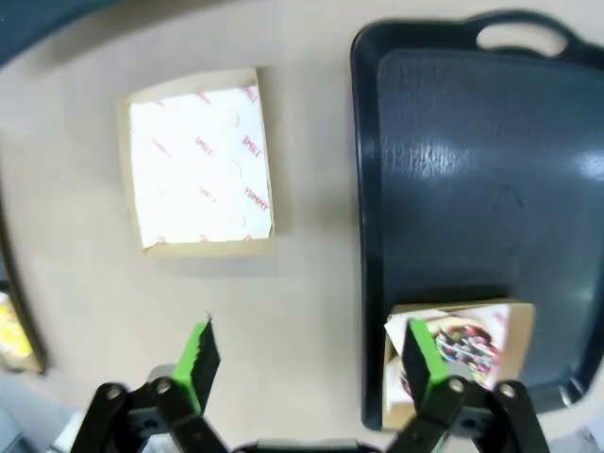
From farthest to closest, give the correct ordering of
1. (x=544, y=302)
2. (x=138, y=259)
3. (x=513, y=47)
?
1. (x=138, y=259)
2. (x=544, y=302)
3. (x=513, y=47)

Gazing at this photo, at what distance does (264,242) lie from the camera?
29.8 centimetres

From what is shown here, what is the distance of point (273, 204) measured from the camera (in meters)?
0.286

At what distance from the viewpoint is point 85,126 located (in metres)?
0.289

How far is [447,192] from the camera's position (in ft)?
0.847

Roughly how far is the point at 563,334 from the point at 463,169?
221mm

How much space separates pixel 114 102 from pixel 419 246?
31.1cm

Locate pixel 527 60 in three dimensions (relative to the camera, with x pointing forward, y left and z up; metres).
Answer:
(0.214, -0.181, 0.142)

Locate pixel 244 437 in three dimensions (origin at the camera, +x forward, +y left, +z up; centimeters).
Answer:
(39.3, 8.1, -26.8)

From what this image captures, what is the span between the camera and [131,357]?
376mm

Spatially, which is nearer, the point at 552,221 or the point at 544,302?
the point at 552,221

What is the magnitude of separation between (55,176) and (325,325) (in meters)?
0.340

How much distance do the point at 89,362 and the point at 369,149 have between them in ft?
1.516

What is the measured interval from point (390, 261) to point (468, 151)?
0.113 metres

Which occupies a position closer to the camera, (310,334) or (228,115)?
(228,115)

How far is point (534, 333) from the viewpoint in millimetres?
286

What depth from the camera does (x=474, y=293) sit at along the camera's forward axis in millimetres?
281

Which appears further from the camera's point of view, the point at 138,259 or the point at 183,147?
the point at 138,259

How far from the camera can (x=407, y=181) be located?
261 millimetres

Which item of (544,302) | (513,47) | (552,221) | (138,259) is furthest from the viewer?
(138,259)

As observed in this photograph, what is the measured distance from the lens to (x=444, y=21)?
20.0 cm

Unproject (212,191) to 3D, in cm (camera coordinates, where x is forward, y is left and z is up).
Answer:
(28.8, 8.1, 3.8)

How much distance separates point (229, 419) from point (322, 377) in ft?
0.487
